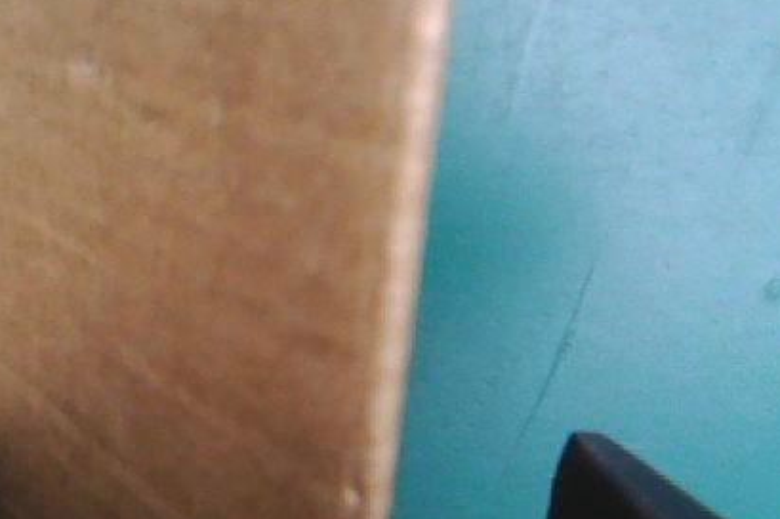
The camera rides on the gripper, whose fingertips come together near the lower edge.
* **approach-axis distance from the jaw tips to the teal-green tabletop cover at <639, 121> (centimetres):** 5.7
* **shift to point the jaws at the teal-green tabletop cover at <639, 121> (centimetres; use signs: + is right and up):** 6.4, 3.6
